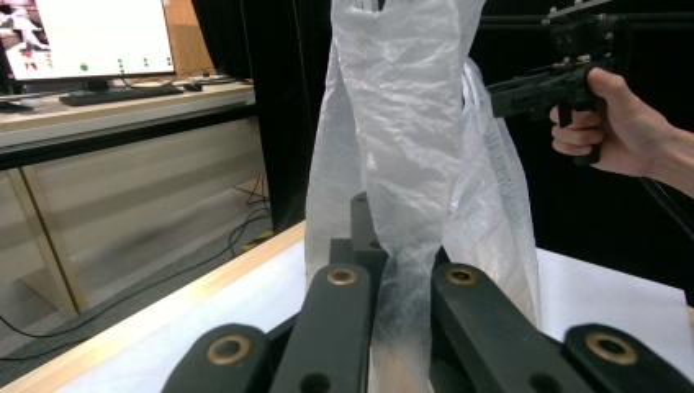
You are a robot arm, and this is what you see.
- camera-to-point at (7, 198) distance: 1.128 metres
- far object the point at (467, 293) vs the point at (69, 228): the point at (69, 228)
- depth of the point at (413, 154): 0.085 metres
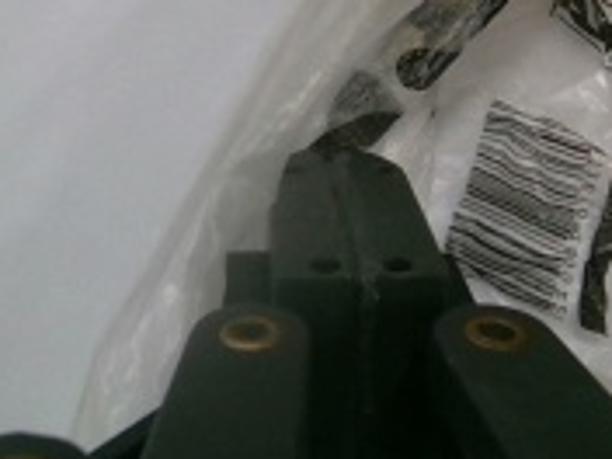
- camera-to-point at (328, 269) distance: 0.083 metres
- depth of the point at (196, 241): 0.103 metres
